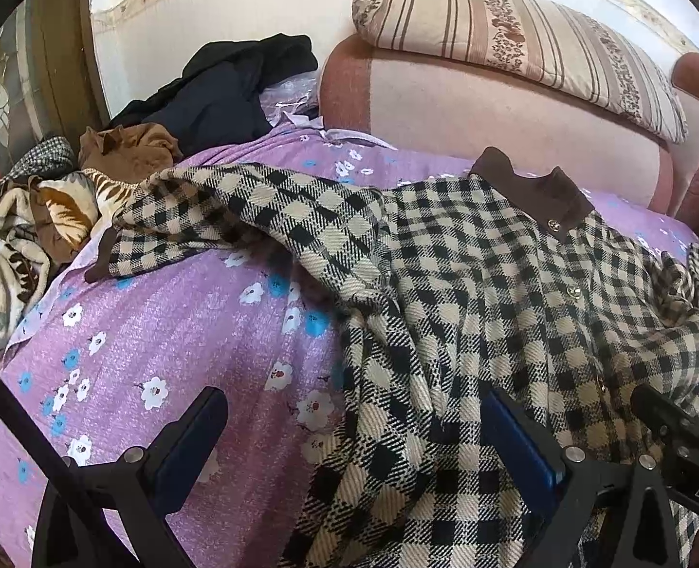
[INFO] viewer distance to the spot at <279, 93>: 527 mm.
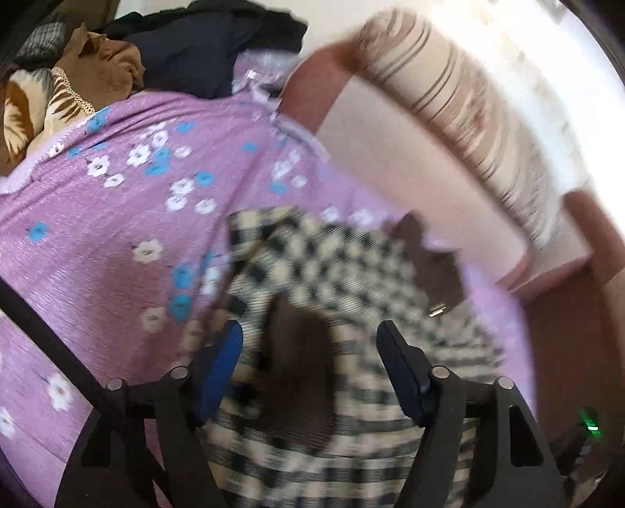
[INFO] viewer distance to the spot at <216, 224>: 212 mm.
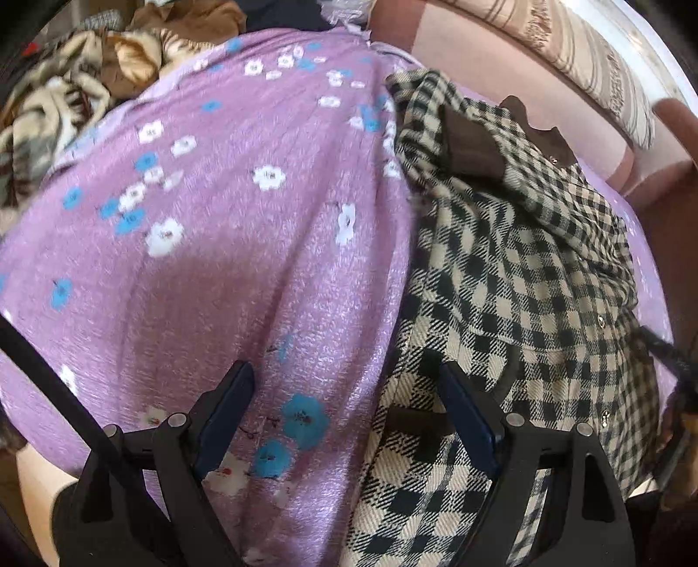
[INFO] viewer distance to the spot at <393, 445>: 107 mm.
